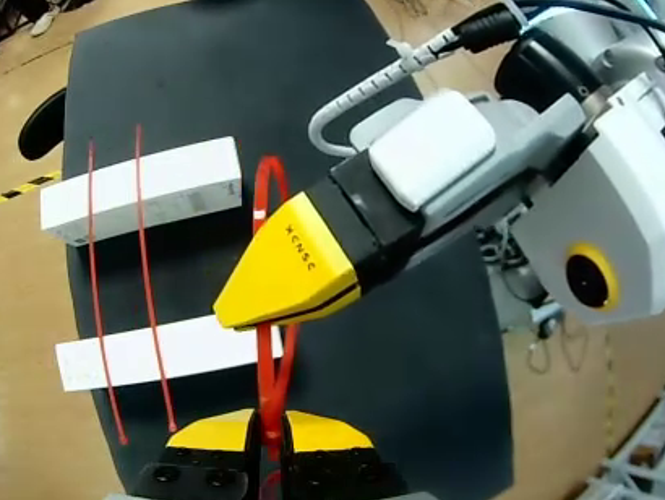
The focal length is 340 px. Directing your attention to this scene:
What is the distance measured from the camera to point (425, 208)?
84 mm

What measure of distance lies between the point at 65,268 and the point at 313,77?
3.958 ft

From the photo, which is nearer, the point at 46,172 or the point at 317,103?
the point at 317,103

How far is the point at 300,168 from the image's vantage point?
544 mm

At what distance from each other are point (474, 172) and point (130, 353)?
15.13 inches

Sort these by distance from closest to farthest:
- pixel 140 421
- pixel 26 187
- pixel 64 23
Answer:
pixel 140 421 → pixel 26 187 → pixel 64 23

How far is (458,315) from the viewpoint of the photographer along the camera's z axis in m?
0.555

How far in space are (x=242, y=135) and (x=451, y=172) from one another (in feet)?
1.690

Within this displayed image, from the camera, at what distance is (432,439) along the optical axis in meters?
0.500

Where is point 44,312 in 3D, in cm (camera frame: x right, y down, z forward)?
(-115.1, 24.7, 101.2)

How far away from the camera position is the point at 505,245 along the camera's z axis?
1.272 metres

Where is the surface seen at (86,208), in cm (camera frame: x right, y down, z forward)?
(-30.3, -5.6, 34.7)

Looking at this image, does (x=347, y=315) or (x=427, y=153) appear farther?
(x=347, y=315)

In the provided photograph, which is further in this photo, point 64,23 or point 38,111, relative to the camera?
point 64,23

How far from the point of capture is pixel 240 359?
0.357 m

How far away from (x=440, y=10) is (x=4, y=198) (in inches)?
113.91

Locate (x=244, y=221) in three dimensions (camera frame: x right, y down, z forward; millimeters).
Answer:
(-132, -43, 504)

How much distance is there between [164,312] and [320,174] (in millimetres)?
324

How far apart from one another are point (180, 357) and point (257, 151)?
1.126ft

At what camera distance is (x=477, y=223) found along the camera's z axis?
5.46 inches

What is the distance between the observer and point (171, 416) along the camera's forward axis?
1.046 ft

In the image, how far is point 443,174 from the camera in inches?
3.15

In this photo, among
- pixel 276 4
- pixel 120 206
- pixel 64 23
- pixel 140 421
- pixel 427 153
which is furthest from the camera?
pixel 64 23
